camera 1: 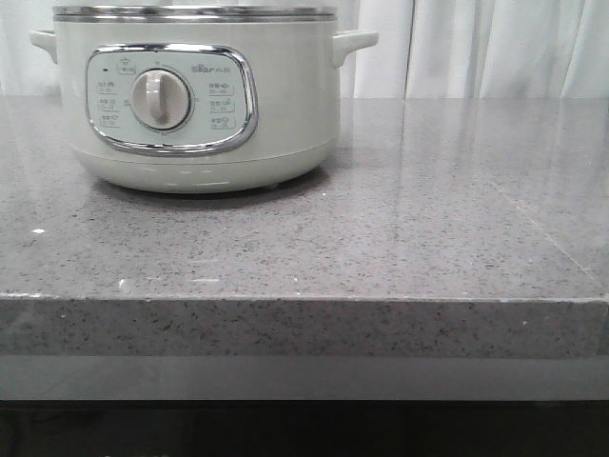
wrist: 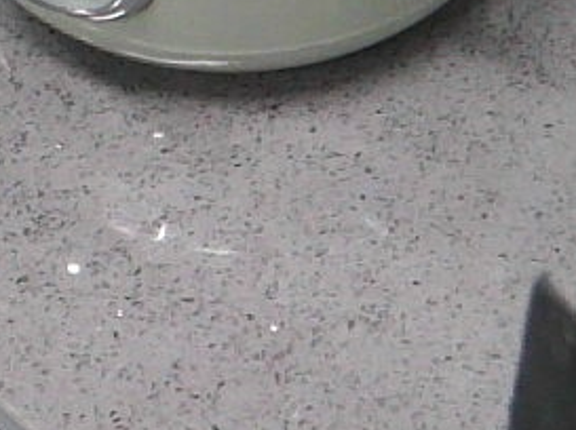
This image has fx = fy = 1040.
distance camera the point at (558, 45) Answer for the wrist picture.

42.4 cm

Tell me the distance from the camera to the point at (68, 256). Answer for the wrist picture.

36.7 cm

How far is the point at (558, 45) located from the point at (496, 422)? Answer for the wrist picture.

16.0 cm

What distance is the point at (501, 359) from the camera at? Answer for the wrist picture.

35.6 cm

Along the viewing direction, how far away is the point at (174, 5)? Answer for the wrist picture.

34.7 cm

